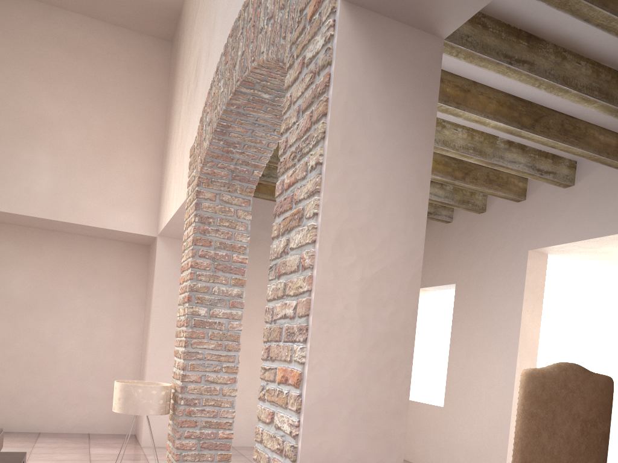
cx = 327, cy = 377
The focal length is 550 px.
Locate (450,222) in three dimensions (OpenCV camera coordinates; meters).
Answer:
(1.33, -1.68, 5.92)

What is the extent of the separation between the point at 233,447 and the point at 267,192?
2.82 meters

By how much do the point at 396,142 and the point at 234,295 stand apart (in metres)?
2.25

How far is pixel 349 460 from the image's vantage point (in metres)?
1.80

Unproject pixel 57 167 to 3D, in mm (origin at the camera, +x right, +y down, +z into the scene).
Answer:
(-2655, -2070, 5382)

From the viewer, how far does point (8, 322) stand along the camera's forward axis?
19.4 ft

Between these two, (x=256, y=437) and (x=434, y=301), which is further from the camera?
(x=434, y=301)

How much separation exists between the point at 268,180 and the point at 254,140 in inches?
68.4

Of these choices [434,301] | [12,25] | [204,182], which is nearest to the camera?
[204,182]

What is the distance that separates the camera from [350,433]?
5.88ft

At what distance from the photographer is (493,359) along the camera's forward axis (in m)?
5.18

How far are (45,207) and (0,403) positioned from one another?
2168 mm

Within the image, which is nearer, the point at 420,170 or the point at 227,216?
the point at 420,170

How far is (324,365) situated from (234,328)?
224cm

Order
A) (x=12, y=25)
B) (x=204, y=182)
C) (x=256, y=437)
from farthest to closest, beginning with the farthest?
(x=12, y=25) → (x=204, y=182) → (x=256, y=437)

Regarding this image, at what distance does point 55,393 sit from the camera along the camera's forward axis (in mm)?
6137

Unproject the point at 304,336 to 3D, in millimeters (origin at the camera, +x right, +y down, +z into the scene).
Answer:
(-73, -129, 1727)

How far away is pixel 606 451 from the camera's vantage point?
2939mm

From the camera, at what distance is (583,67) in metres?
2.98

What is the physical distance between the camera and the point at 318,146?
5.68 feet

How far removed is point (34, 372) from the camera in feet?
19.8

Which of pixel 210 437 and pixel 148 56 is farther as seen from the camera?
pixel 148 56

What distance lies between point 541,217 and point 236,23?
119 inches
